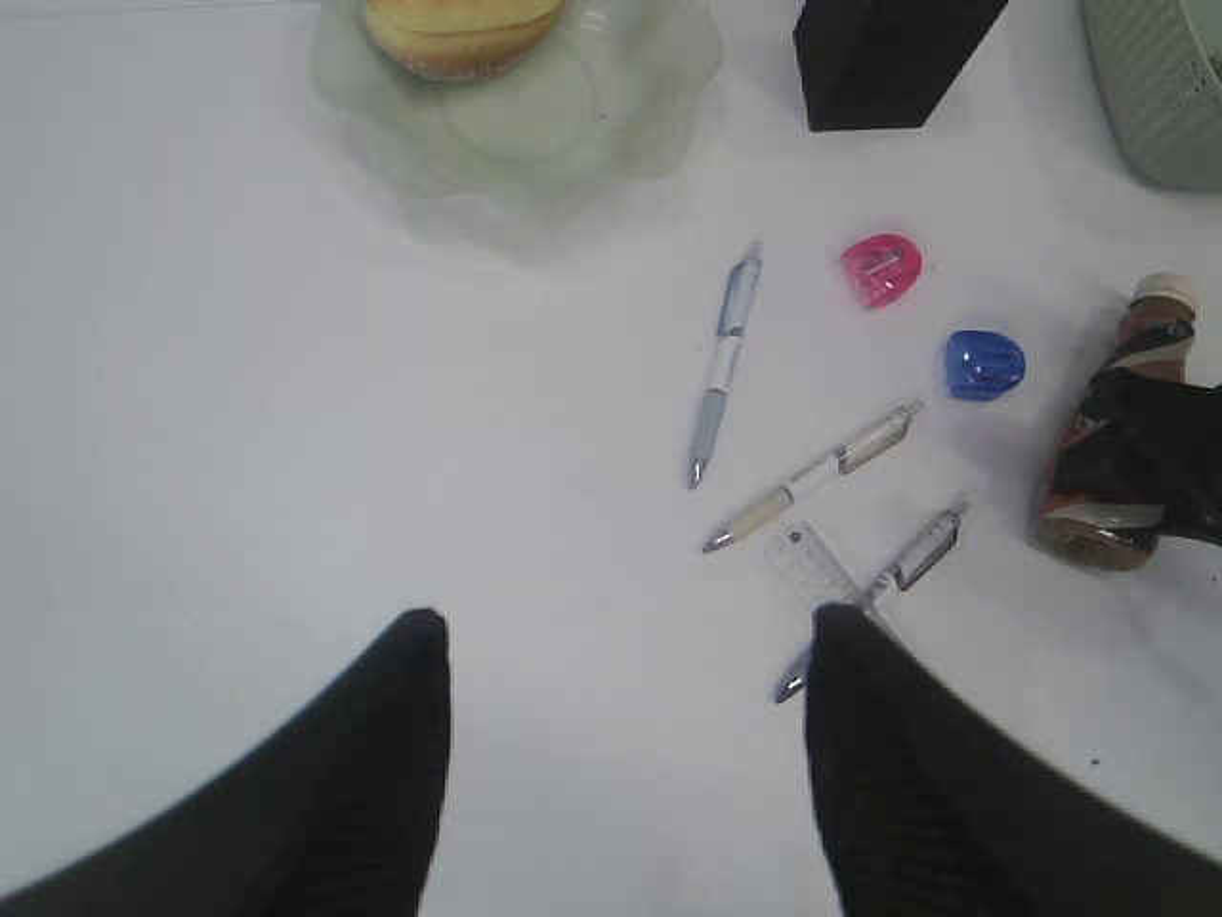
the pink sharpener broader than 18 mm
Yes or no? yes
